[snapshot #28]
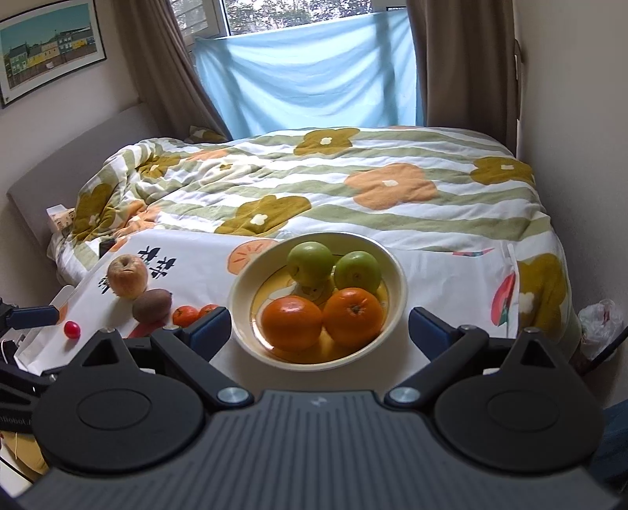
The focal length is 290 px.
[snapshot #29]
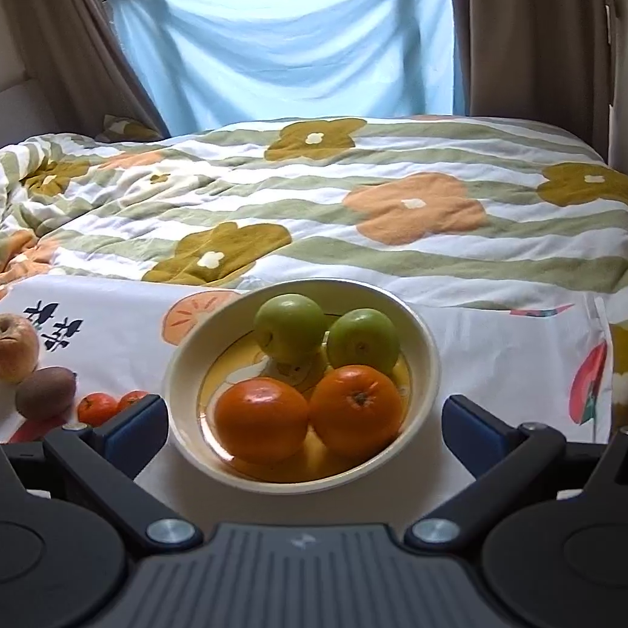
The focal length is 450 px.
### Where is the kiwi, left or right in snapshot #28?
Left.

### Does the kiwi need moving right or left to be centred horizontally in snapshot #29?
Right.

